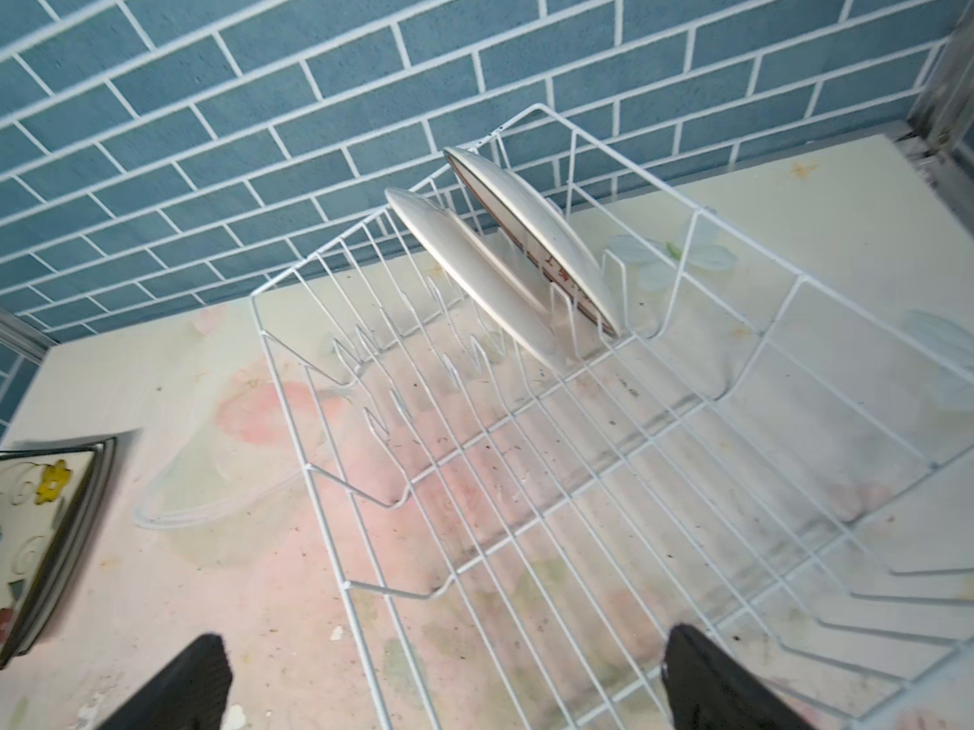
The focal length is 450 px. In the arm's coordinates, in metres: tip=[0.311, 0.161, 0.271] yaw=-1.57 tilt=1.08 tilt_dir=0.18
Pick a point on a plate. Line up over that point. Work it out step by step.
Plate: at (425, 218)
Where the gripper would land: (561, 696)
Error right in the picture ≈ -0.030 m
Error up in the picture ≈ 0.251 m
Picture right, in the arm's axes = (cos(yaw), sin(yaw)) = (cos(-1.57), sin(-1.57)) = (0.001, -1.000)
Picture up, in the arm's axes = (-sin(yaw), cos(yaw)) = (1.000, 0.001)
Move = error right × picture right + error up × picture up = -0.030 × (0.001, -1.000) + 0.251 × (1.000, 0.001) = (0.251, 0.030) m
New position = tip + move = (0.311, 0.161) + (0.251, 0.030) = (0.562, 0.191) m
Length of the move = √(0.251² + 0.030²) = 0.253 m
Already lined up (within 0.02 m)? 0.253 ≥ 0.02, so no
